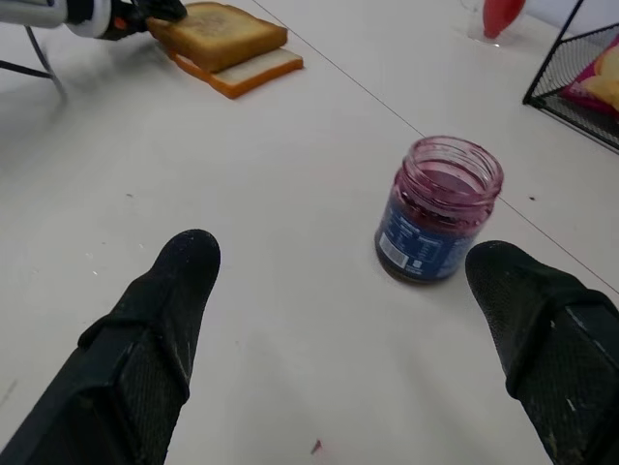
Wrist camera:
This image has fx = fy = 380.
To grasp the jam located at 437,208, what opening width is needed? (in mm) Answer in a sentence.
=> The width across the jam located at 437,208 works out to 52 mm.
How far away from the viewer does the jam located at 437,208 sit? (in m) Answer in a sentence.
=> The jam located at 437,208 is at a depth of 0.194 m.
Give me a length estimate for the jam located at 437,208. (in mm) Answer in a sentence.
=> The length of the jam located at 437,208 is about 87 mm.
